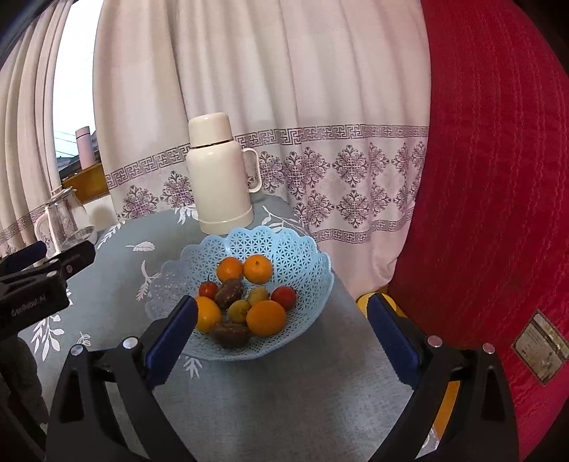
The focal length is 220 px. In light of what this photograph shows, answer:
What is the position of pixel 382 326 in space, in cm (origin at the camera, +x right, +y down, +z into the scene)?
(4.7, 4.3, 8.9)

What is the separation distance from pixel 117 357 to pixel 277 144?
2.274 feet

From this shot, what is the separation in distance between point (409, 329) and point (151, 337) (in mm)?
105

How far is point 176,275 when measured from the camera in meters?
0.269

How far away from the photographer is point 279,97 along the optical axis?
0.546m

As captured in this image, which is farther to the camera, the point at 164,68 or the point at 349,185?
the point at 349,185

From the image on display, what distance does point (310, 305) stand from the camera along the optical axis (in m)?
0.225

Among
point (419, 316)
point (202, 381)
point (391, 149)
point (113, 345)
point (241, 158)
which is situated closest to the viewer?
point (202, 381)

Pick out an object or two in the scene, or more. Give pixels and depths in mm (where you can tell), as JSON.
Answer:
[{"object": "red fabric", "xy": [498, 178]}, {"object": "fruit basket", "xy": [285, 245], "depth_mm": 309}]

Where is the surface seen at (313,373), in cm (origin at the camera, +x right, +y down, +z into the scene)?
(2.8, 12.7, 16.9)

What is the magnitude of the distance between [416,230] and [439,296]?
340 millimetres

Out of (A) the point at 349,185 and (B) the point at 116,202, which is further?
(A) the point at 349,185

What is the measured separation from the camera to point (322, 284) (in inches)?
8.99

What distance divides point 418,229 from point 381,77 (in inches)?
27.48

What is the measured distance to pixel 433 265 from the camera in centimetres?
81.1

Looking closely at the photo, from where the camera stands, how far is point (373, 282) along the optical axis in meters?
1.035

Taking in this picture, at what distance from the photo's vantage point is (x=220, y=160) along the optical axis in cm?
38.8

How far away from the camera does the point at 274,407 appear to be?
0.467 feet
